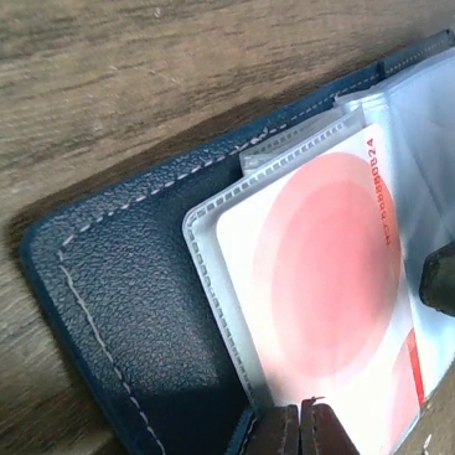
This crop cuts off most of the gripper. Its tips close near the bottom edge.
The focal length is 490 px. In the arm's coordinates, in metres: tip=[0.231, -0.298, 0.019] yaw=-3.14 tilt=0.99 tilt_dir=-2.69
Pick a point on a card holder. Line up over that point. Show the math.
Card holder: pixel (108, 262)
Going straight down, the gripper lands at: (250, 419)
Offset right in the image ≈ -0.035 m
Offset up in the image ≈ 0.036 m
Image right, in the arm's axes = (cos(yaw), sin(yaw)) = (cos(-3.14), sin(-3.14)) = (-1.000, -0.002)
Image up, in the arm's axes = (-sin(yaw), cos(yaw)) = (0.002, -1.000)
Move = offset right × image right + offset up × image up = -0.035 × (-1.000, -0.002) + 0.036 × (0.002, -1.000) = (0.035, -0.036) m
Target = tip + move = (0.231, -0.298) + (0.035, -0.036) = (0.266, -0.334) m
Distance to move = √(0.035² + (-0.036)²) = 0.050 m
Already lined up (within 0.02 m)? 0.050 ≥ 0.02, so no
